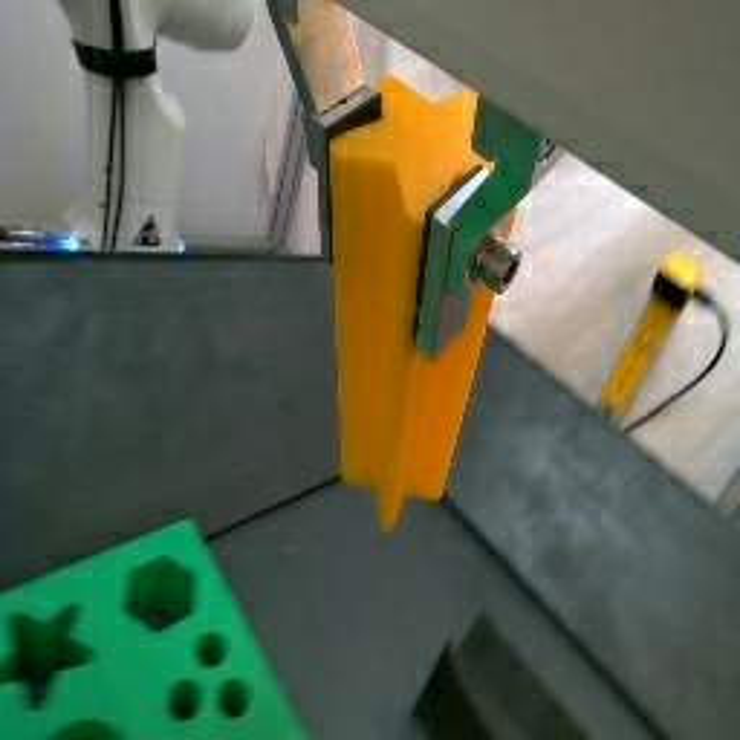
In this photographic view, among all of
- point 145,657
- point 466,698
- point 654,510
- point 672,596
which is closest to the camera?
point 145,657

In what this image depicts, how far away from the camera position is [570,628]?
0.527 meters

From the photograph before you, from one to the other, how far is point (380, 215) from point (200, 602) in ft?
0.970

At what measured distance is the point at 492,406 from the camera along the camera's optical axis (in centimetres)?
64.9

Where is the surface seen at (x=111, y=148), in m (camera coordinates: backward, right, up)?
(-0.511, -0.285, 0.192)

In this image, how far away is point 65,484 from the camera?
1.170 ft

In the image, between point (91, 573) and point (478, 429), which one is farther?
point (478, 429)

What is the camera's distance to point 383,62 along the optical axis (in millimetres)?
901

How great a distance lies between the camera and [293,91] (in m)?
1.018

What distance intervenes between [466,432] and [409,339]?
0.518 m

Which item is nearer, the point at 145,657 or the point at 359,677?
the point at 145,657

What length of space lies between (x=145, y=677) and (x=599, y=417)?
574 mm

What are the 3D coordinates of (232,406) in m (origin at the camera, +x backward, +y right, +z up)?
(-0.472, -0.134, -0.026)

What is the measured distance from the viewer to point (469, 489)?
61.5 centimetres

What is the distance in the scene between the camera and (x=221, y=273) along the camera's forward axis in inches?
18.89

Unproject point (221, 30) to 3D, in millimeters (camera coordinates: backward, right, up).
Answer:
(-550, -172, 316)

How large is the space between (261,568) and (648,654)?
1.420 ft

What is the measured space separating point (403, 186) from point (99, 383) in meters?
0.351

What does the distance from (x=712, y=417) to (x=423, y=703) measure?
0.505m

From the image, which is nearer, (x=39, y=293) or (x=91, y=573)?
(x=91, y=573)

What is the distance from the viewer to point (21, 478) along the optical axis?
337mm

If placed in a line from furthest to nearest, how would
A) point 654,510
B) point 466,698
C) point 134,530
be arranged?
point 654,510 > point 134,530 > point 466,698

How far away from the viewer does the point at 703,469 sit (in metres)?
0.618
